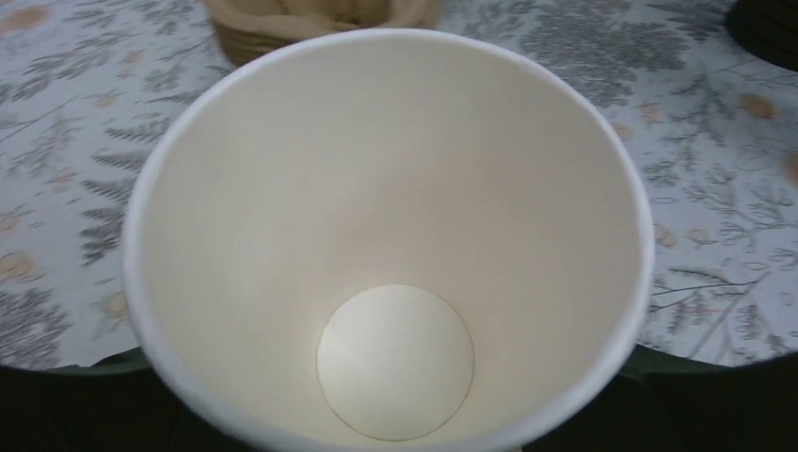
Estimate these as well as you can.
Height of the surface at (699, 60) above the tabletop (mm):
0
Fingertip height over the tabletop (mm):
28
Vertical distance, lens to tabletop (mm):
164
